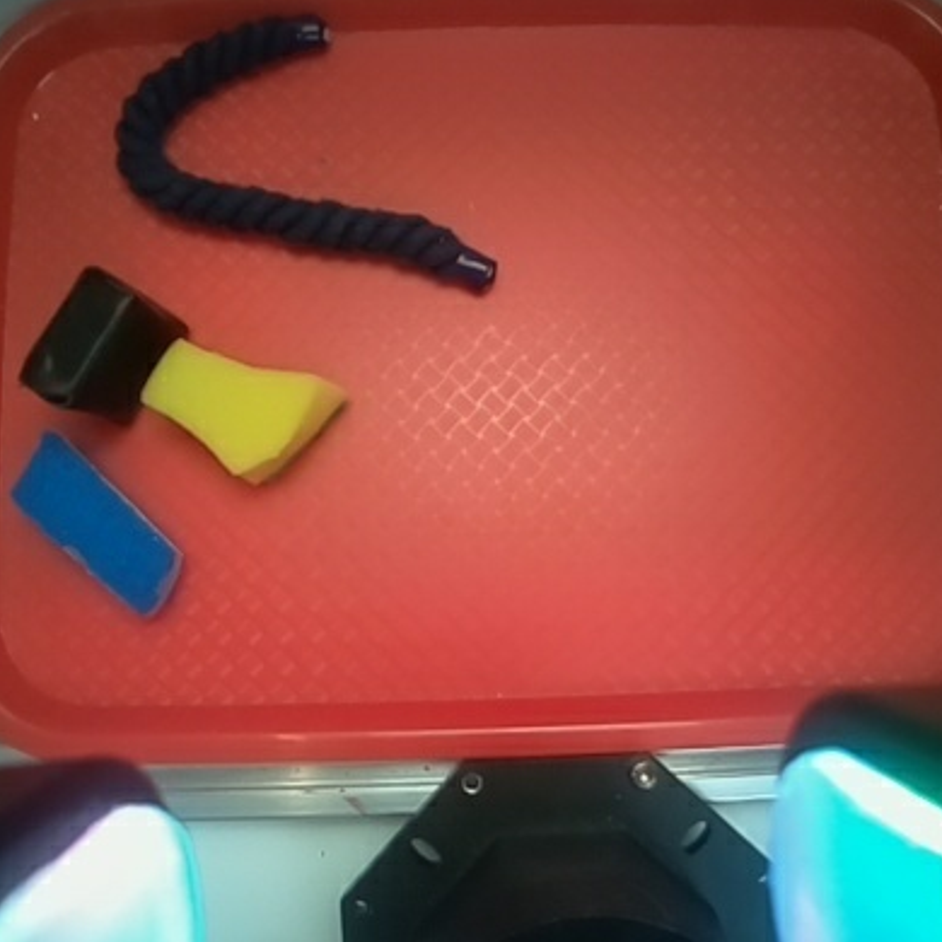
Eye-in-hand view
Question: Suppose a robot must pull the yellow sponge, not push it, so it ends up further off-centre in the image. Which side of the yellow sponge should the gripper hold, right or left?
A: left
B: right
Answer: A

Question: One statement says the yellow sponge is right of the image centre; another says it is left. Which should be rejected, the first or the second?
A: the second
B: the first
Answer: B

